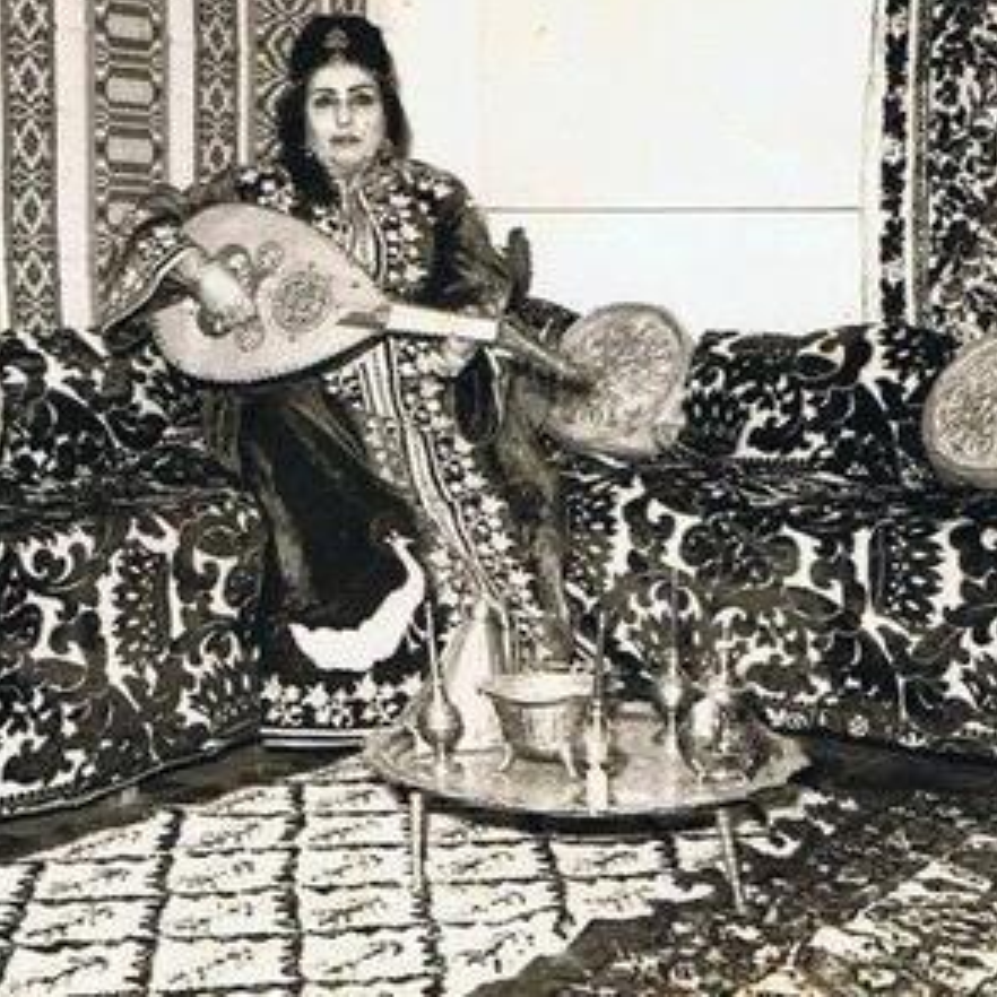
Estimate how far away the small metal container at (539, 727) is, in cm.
331.1
